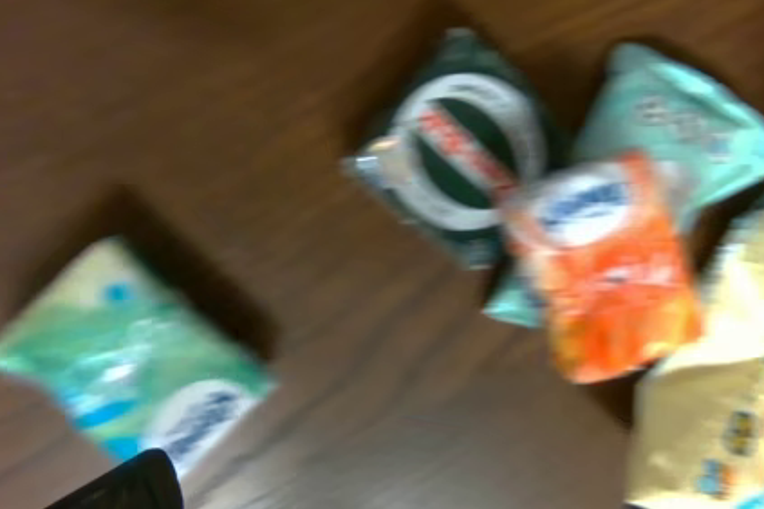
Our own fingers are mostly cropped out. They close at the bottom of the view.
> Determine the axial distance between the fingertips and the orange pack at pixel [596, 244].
Around 11.3 cm.
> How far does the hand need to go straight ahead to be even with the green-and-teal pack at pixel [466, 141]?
Around 14.1 cm.
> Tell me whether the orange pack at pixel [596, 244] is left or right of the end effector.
Right.
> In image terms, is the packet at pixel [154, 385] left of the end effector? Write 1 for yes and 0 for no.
1
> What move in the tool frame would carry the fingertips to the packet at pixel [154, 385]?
Left 9.9 cm, down 3.8 cm, forward 8.2 cm.
